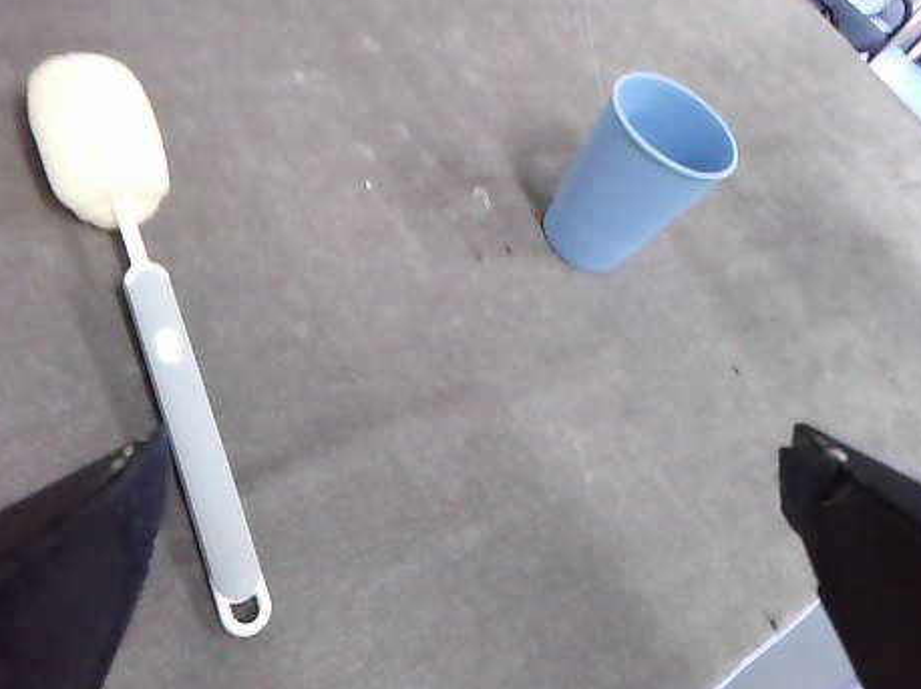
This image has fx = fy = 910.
Spin the picture a full turn in its own plane. Which side of the handle is the cup on then, left or right?
Answer:
Right.
To guide a person at the camera from the cup to the handle, do I say go left or right?
Answer:
Left.
Making a collage where they overlap and the real depth order is kept, which of the handle or the cup goes in front?
Answer:
The handle.
If depth is the z coordinate along the optical axis, pointing away from the lens, is the depth of the cup lower than that of the handle?
Answer:
No.
Reading the photo as a north-up map, which of the handle or the cup would you reach first when walking in from its northern edge?
Answer:
The cup.
